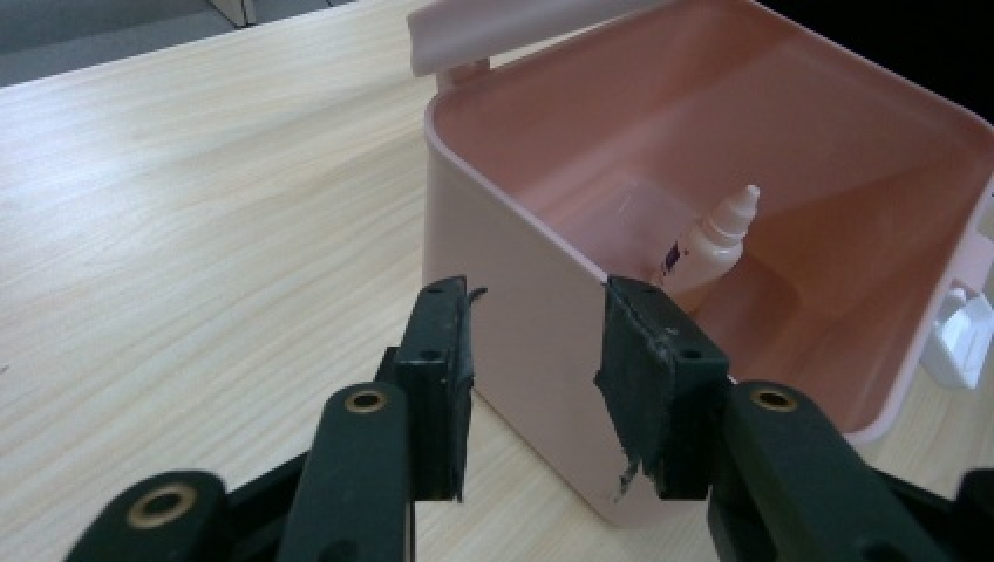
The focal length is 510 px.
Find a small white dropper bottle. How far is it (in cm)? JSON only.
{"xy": [706, 249], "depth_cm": 25.6}
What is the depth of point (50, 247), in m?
0.26
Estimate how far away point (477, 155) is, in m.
0.22
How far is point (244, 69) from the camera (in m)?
0.37
